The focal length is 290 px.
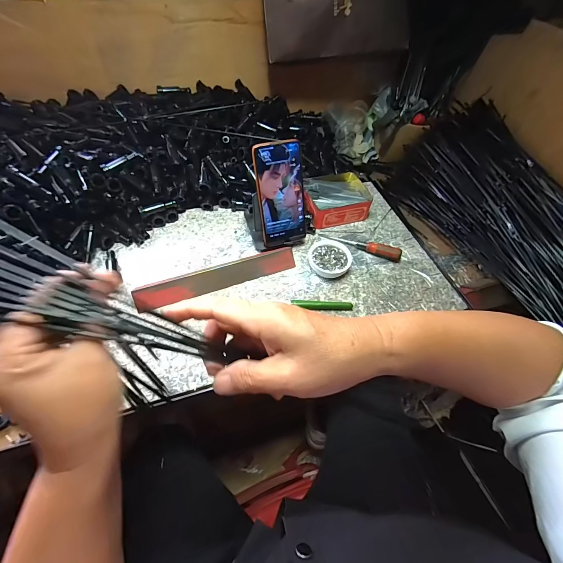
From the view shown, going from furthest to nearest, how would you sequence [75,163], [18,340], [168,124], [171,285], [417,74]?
[417,74] > [168,124] > [75,163] > [171,285] > [18,340]

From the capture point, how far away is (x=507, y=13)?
606 millimetres

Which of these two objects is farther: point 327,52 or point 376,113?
point 376,113

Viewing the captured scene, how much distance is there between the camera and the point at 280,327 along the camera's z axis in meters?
0.190

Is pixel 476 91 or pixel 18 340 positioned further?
pixel 476 91

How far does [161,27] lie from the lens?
0.551 metres

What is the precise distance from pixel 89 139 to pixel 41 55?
184mm

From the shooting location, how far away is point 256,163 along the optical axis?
45.0cm

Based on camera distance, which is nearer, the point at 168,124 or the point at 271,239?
the point at 271,239

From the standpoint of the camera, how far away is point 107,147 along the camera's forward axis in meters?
0.542

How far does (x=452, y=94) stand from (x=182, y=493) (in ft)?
3.380

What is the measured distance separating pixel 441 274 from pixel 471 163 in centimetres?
26.9

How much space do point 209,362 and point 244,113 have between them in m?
0.614

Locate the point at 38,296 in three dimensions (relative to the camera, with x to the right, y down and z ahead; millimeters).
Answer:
(-153, 9, 188)

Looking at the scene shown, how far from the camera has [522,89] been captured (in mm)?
624

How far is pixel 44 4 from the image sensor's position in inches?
19.35

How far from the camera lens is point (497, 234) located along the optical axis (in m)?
0.535

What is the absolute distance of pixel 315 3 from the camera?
0.518m

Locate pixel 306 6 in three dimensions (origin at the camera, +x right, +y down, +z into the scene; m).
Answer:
(0.045, -0.499, 0.517)

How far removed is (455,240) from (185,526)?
2.191ft

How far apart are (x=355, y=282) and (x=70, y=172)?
0.519 metres

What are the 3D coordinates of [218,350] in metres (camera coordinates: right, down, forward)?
(-0.050, 0.054, 0.235)

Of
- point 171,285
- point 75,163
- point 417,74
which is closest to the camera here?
point 171,285
